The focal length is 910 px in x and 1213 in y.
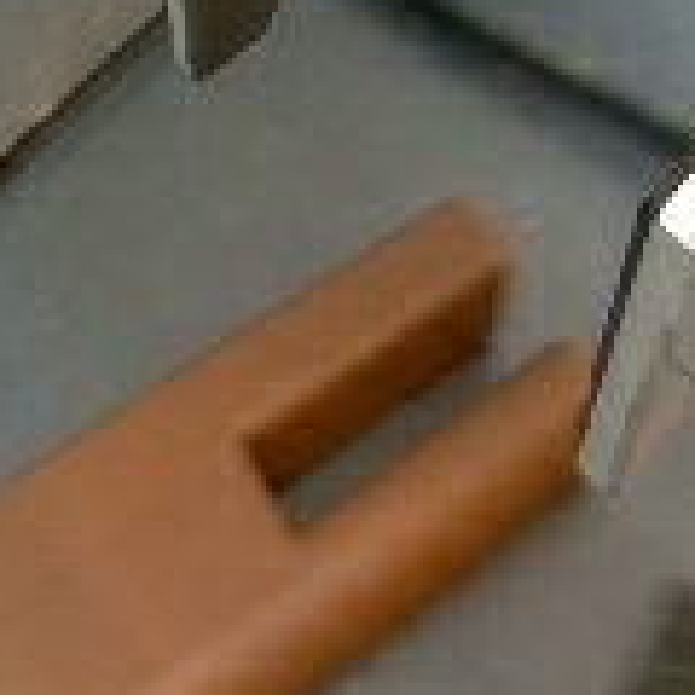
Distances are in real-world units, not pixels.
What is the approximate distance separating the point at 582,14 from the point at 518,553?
0.136 meters

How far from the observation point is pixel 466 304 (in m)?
0.219

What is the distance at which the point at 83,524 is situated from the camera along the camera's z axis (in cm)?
18.6

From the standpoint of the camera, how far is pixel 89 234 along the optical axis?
0.262 meters

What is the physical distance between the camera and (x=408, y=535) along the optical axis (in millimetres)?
186

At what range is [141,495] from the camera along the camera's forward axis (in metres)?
0.189

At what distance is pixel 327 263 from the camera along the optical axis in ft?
0.835

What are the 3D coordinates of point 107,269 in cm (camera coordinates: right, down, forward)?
(-6.7, -1.6, 25.5)

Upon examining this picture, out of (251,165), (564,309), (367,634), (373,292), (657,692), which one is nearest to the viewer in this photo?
(657,692)

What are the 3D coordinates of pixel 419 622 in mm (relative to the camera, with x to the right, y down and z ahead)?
(16, 46, 200)

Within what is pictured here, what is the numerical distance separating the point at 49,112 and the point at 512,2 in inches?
5.77

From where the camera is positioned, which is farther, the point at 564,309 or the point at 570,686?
the point at 564,309

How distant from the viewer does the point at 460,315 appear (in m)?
0.220

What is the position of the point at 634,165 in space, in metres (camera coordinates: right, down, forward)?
(0.085, -0.041, 0.271)

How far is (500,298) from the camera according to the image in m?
0.227

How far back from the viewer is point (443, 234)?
22.4 centimetres

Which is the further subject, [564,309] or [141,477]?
[564,309]

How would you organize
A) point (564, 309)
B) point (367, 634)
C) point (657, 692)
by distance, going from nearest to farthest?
1. point (657, 692)
2. point (367, 634)
3. point (564, 309)

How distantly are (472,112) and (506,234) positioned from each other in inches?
1.61

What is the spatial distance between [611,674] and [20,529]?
0.127m

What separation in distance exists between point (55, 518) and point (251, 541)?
0.136 ft
